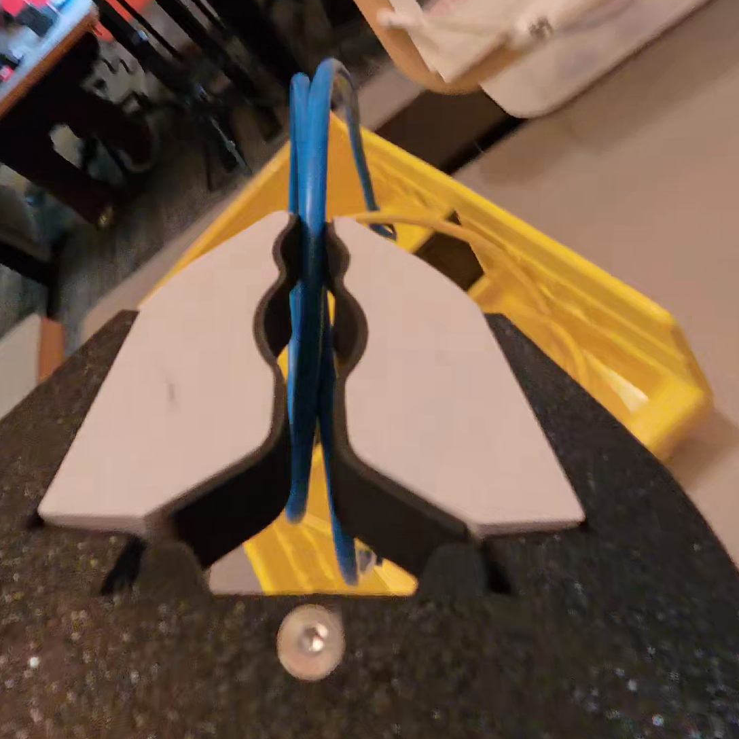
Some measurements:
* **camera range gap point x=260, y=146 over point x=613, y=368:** 1470 millimetres.
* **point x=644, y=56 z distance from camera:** 384 millimetres.
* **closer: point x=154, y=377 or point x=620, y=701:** Point x=620, y=701.
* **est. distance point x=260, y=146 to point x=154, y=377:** 1928 millimetres.
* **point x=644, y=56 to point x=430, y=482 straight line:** 441 millimetres.
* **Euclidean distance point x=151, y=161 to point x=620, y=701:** 2474 millimetres.
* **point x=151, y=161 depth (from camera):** 2137 millimetres.
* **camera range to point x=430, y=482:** 72 millimetres.
